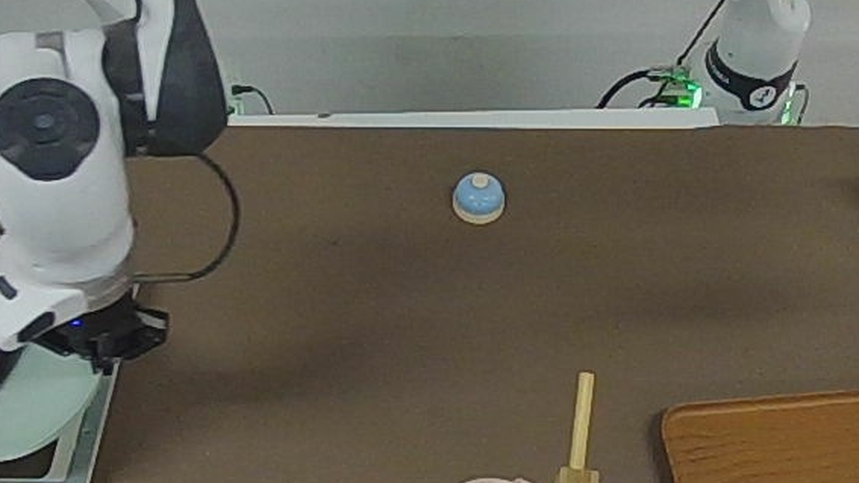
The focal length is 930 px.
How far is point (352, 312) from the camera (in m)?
1.069
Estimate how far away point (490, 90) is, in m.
2.020
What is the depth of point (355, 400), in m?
1.001
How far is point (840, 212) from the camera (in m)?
1.167
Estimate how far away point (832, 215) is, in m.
1.164
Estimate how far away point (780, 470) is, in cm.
95.4
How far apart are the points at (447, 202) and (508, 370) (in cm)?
25.2
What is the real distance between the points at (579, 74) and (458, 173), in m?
0.892
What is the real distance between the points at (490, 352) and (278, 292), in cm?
25.6
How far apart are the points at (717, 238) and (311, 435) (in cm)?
54.6
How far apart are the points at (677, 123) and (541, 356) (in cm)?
42.5
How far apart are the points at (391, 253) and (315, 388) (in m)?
0.202
